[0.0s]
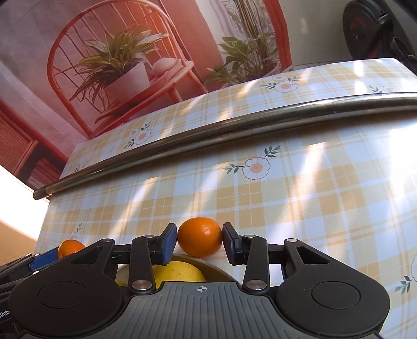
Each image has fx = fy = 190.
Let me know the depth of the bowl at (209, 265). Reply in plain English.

Its depth is about 0.141 m.

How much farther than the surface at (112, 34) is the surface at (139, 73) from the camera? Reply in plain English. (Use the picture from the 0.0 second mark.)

0.117 m, approximately.

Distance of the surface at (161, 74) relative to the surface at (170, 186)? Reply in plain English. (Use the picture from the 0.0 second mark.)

The distance is about 0.459 m.

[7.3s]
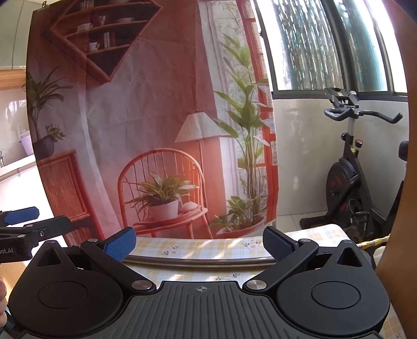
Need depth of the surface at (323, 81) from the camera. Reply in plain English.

It's 1.266 m away.

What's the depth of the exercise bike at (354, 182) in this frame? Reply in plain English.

I'd estimate 0.888 m.

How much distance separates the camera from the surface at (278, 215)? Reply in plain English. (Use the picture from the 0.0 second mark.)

About 0.171 m.

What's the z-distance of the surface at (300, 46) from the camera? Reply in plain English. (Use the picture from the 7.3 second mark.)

Estimated at 1.203 m.

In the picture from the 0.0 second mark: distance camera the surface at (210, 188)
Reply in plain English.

0.220 m.

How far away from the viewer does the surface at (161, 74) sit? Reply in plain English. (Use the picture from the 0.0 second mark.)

Its depth is about 0.540 m.

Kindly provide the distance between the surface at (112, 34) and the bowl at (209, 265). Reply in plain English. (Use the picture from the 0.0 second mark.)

Close to 0.592 m.

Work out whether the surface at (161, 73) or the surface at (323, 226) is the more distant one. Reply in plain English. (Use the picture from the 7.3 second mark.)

The surface at (161, 73) lies farther out.

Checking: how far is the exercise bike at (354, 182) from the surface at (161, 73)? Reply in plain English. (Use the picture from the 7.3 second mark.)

~1.193 m

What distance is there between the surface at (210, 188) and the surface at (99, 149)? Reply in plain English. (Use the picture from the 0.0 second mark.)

Around 0.315 m.

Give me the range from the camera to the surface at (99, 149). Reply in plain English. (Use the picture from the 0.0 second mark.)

0.403 m from the camera.

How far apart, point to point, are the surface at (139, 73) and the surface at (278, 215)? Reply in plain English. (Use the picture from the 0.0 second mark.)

It comes to 0.551 m.

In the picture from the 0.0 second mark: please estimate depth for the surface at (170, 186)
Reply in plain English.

Somewhere near 0.247 m.

